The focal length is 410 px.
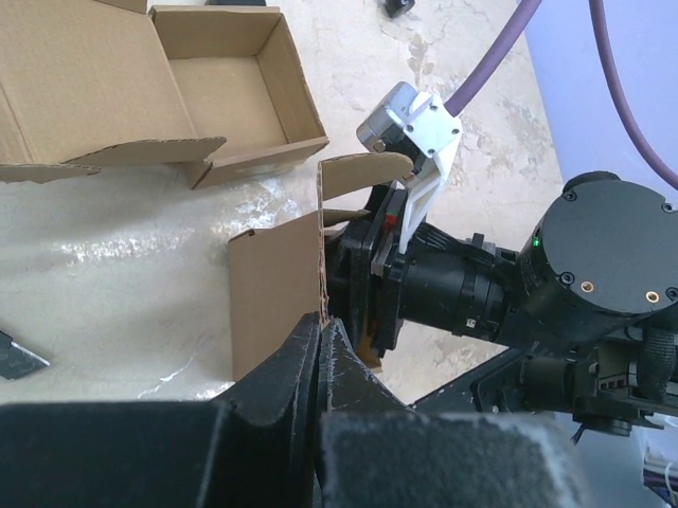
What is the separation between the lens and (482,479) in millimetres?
30

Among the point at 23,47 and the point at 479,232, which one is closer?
the point at 23,47

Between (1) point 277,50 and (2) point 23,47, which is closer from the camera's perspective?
(2) point 23,47

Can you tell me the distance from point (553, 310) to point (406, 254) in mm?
77

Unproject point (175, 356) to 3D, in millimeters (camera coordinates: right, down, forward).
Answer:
(-124, 72, 298)

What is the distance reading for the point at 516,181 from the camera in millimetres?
596

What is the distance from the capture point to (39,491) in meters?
0.029

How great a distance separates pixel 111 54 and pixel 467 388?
44.7cm

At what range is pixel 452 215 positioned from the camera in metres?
0.501

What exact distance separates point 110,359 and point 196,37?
24.3cm

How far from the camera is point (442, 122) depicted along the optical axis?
7.86 inches

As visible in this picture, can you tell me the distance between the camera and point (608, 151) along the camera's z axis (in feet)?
2.128

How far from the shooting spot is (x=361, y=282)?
0.734 feet

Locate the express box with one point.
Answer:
[273, 297]

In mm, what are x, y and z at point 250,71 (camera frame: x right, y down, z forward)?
(-85, -166, 367)

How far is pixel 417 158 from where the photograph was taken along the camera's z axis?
0.630 feet

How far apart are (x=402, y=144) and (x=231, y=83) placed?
22.9 centimetres

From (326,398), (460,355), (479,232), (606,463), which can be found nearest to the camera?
(326,398)
